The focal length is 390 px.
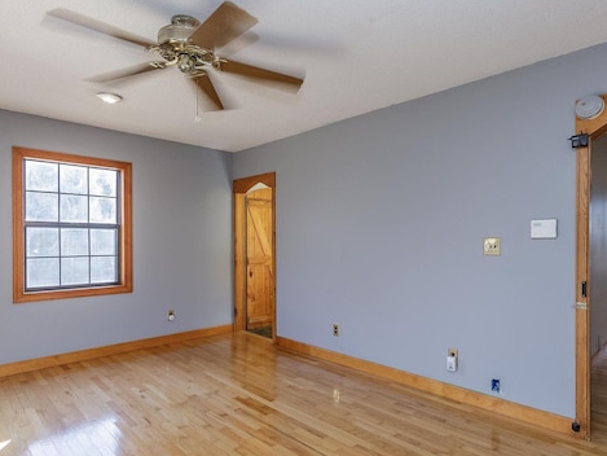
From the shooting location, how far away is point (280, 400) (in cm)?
330

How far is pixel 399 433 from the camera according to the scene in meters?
2.74

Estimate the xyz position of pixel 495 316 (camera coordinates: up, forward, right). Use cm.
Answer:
(-69, 308, 149)

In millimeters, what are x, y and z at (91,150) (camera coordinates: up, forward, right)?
(881, 4484, -2411)

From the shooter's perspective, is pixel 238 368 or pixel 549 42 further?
pixel 238 368

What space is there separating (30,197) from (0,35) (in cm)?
220

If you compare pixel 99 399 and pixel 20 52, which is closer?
pixel 20 52

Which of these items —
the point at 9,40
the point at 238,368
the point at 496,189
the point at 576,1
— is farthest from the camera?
the point at 238,368

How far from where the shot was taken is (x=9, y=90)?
3.37 m

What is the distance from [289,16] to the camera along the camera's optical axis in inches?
87.0

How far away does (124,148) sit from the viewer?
15.5ft

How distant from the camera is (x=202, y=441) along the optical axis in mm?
2660

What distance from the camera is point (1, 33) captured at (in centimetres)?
241

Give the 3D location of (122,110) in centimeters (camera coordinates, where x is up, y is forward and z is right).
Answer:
(117, 391, -180)

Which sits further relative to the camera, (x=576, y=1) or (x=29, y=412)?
(x=29, y=412)

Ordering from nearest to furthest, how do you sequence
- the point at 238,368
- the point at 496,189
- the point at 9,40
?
1. the point at 9,40
2. the point at 496,189
3. the point at 238,368

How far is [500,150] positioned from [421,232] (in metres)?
0.94

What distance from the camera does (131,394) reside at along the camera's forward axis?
11.3 ft

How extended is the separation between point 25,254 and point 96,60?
2441 millimetres

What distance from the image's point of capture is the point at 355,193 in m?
4.12

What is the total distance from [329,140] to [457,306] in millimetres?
2208

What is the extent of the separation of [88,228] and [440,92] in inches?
159

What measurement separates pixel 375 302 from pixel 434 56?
2.27 meters
